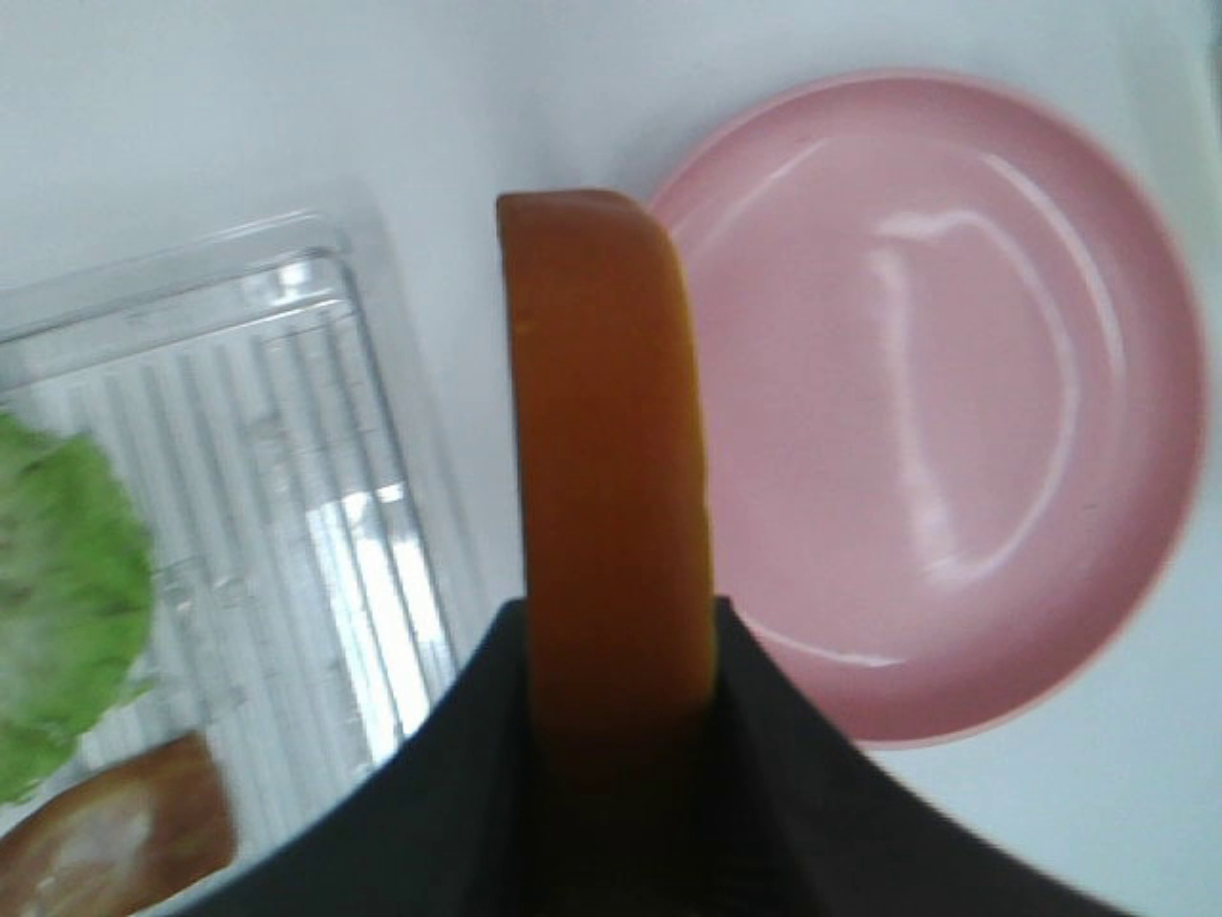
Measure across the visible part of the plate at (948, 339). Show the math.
Real span: about 20.7 cm
Edge pixels: (892, 72), (1003, 716)
Span in pixels = sqrt((1003 - 892)^2 + (716 - 72)^2) = 653 px
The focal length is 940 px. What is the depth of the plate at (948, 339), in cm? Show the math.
Depth = focal length * real span / span in pixels = 940 * 20.7 / 653 = 29.8 cm
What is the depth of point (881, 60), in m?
0.33
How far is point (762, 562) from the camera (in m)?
0.32
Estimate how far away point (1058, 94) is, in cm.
33.6
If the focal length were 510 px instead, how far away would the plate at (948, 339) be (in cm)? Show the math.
Depth = focal length * real span / span in pixels = 510 * 20.7 / 653 = 16.2 cm
